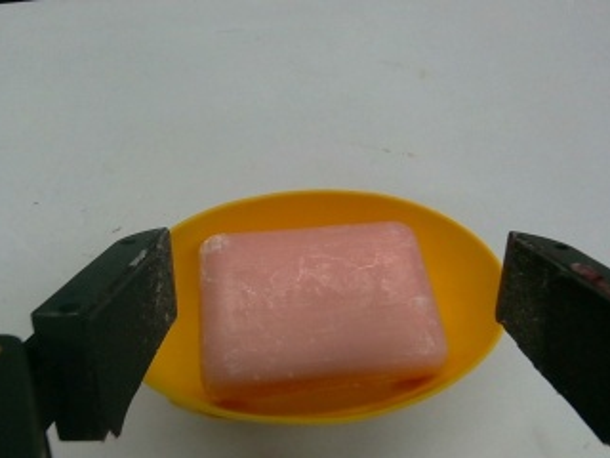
The real width of the soap at pixel (321, 323) is roughly 2.9 inches.
The soap at pixel (321, 323) and the shallow orange plastic dish at pixel (462, 262) are 2.3 inches apart.
Between the shallow orange plastic dish at pixel (462, 262) and the soap at pixel (321, 323), the one more in the foreground is the soap.
